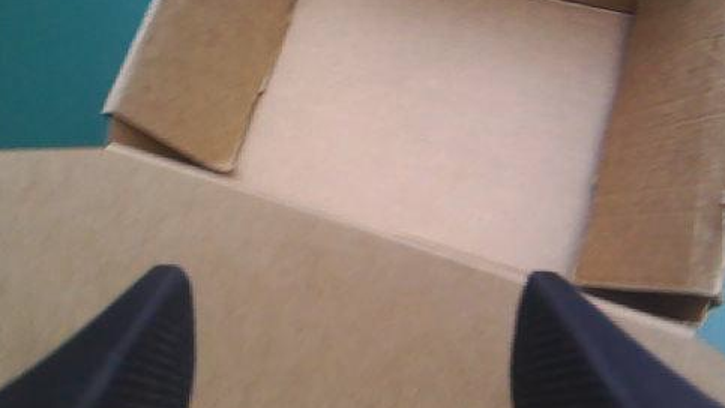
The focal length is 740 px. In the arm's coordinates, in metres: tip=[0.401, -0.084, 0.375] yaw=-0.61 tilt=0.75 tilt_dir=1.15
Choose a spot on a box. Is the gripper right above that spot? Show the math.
Box: at (500, 71)
Where the gripper would land: (438, 387)
Gap right in the picture ≈ 0.044 m
Gap up in the picture ≈ 0.182 m
Picture right, in the arm's axes = (cos(yaw), sin(yaw)) = (cos(-0.61), sin(-0.61)) = (0.820, -0.573)
Picture up, in the arm's axes = (-sin(yaw), cos(yaw)) = (0.573, 0.820)
Move = gap right × picture right + gap up × picture up = 0.044 × (0.820, -0.573) + 0.182 × (0.573, 0.820) = (0.140, 0.124) m
New position = tip + move = (0.401, -0.084) + (0.140, 0.124) = (0.541, 0.040) m
Distance to move = √(0.140² + 0.124²) = 0.187 m
Lined up (within 0.02 m)? 0.187 ≥ 0.02, so no
